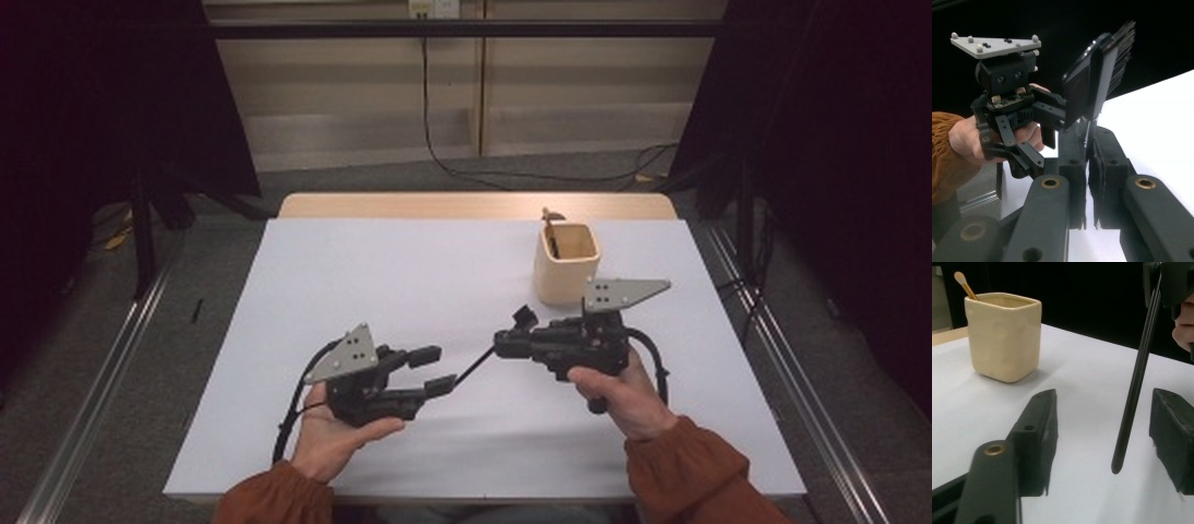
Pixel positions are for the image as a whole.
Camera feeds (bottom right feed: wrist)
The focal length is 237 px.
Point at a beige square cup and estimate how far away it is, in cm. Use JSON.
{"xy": [1004, 336], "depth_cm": 30.4}
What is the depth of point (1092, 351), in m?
0.509
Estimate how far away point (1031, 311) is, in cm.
32.0
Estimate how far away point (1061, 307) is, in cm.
88.3
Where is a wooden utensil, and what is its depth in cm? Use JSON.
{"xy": [965, 283], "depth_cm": 29.6}
